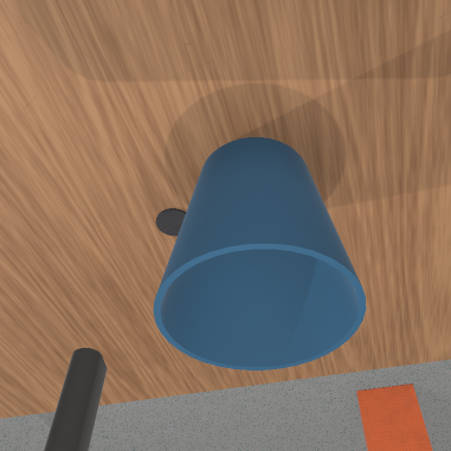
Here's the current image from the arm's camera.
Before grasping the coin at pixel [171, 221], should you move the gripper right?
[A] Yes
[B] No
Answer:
[B] No
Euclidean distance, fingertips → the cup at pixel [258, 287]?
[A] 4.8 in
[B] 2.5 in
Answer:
[A] 4.8 in
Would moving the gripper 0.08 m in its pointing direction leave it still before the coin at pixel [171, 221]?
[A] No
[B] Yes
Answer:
[B] Yes
